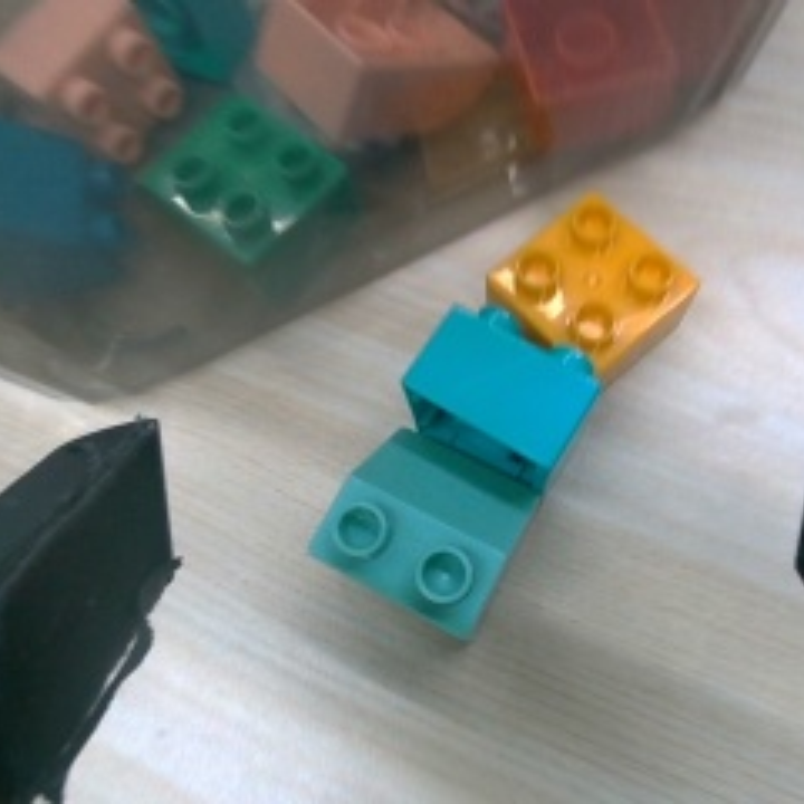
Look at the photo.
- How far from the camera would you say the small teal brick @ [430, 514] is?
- Approx. 12.8 cm.
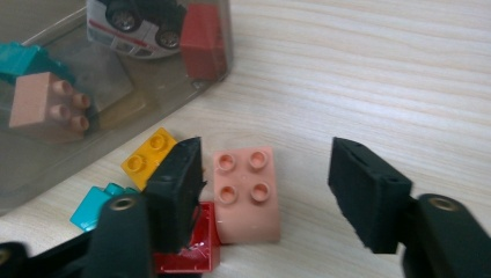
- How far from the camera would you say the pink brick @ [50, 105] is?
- Approx. 13.1 cm.
